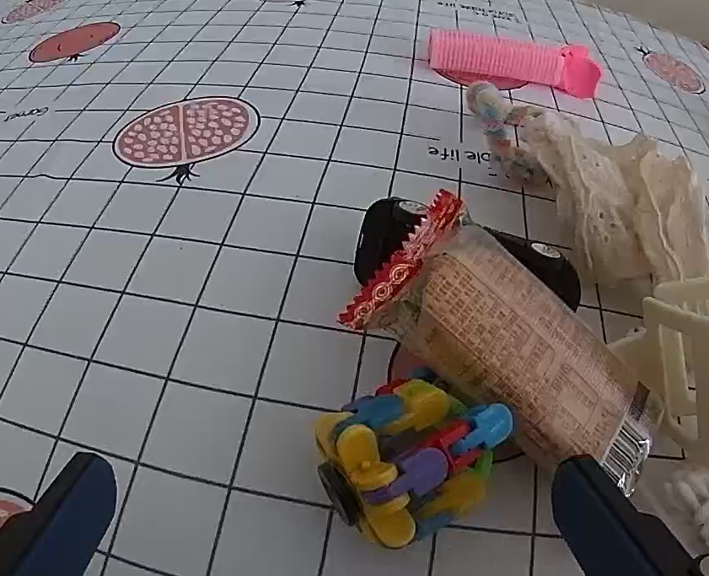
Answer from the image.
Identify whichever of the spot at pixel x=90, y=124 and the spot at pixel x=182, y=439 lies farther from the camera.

The spot at pixel x=90, y=124.

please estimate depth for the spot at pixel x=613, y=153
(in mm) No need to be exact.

183 mm.

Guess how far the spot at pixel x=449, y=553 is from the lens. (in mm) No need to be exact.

126 mm.

